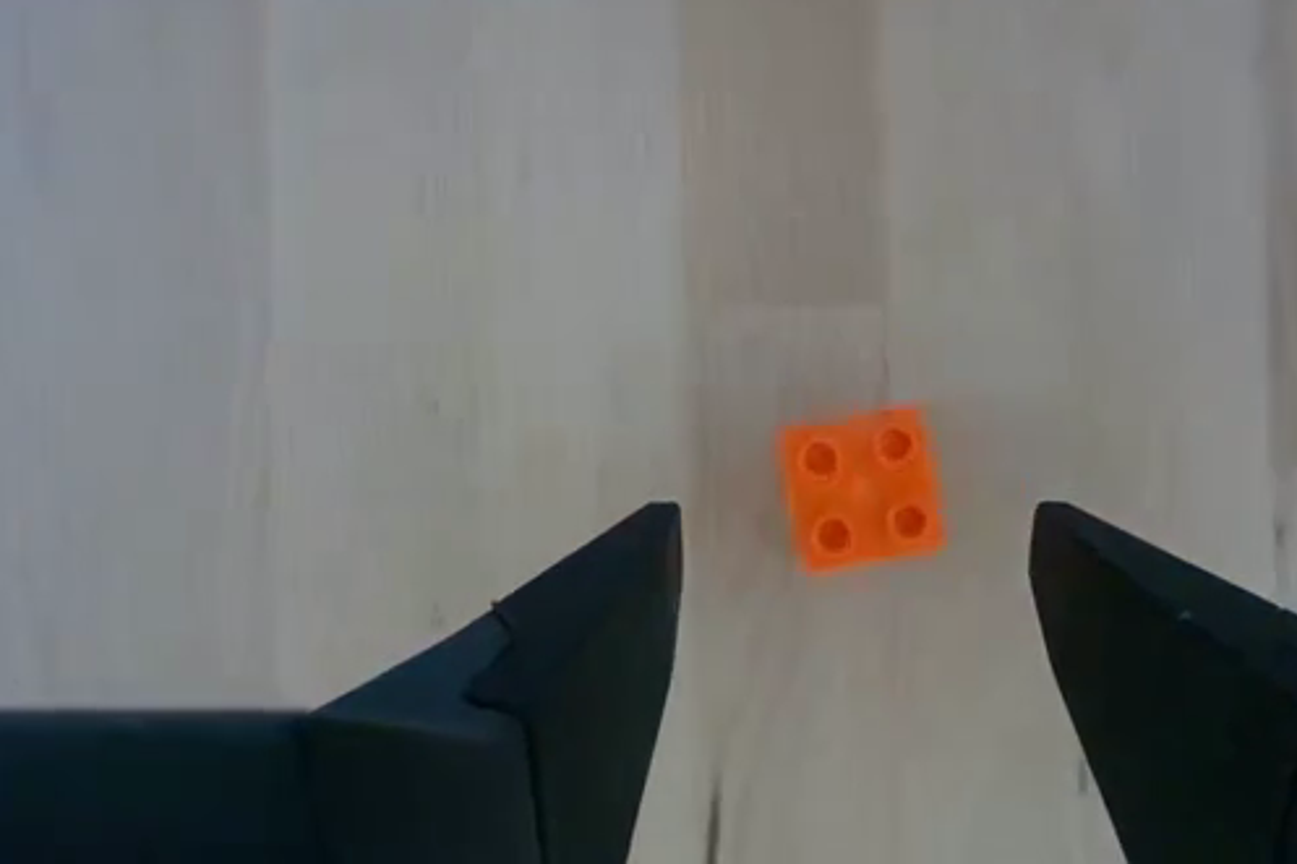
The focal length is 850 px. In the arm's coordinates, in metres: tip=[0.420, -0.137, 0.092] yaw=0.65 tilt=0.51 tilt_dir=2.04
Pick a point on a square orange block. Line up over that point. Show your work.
Square orange block: at (862, 489)
Going straight down, the gripper lands at: (790, 545)
Gap right in the image ≈ 0.015 m
Gap up in the image ≈ 0.012 m
Image right, in the arm's axes = (cos(yaw), sin(yaw)) = (cos(0.65), sin(0.65)) = (0.796, 0.605)
Image up, in the arm's axes = (-sin(yaw), cos(yaw)) = (-0.605, 0.796)
Move = gap right * image right + gap up * image up = 0.015 * (0.796, 0.605) + 0.012 * (-0.605, 0.796) = (0.005, 0.019) m
Target = tip + move = (0.420, -0.137) + (0.005, 0.019) = (0.425, -0.118) m
Distance to move = sqrt(0.005^2 + 0.019^2) = 0.01965 m
Lined up before the move (within 0.02 m)? 0.01965 < 0.02, so yes
